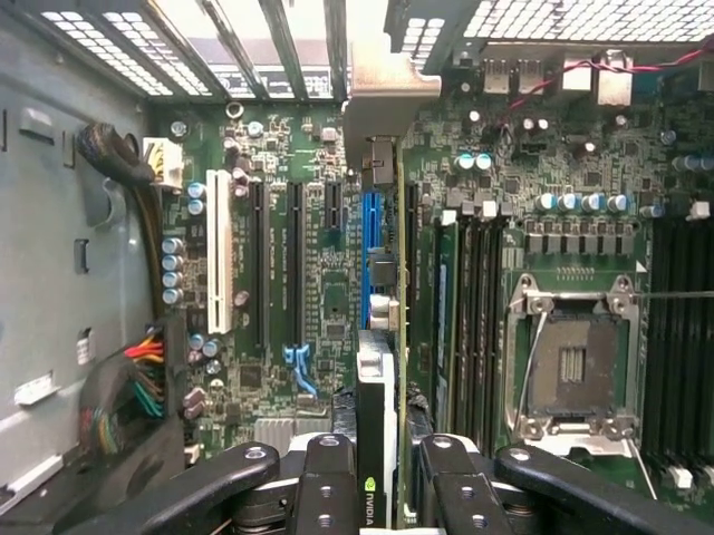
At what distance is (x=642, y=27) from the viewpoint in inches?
7.47

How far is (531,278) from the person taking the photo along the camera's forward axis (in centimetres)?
24.6

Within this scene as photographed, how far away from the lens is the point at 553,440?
24.4 cm

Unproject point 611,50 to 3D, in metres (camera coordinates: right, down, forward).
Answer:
(0.123, -0.107, 0.209)

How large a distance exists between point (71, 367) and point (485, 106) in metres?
0.235

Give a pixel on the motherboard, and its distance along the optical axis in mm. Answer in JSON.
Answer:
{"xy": [290, 313], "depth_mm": 244}

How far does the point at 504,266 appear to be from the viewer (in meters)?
0.246

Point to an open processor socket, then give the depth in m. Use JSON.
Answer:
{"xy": [575, 368], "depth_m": 0.249}

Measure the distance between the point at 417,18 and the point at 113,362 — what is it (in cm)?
18.3

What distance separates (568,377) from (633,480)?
0.076 metres

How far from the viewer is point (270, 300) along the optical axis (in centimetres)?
24.5

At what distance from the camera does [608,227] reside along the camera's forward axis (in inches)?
9.65

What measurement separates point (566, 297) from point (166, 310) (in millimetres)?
221

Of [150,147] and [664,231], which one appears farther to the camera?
[664,231]

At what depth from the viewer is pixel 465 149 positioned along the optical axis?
242 mm

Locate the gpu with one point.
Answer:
[398,333]

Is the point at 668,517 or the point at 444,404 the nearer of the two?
the point at 668,517

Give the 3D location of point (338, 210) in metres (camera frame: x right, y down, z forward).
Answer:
(-0.009, -0.033, 0.234)

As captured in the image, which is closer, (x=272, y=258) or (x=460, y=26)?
(x=460, y=26)

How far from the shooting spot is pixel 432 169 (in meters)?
0.242
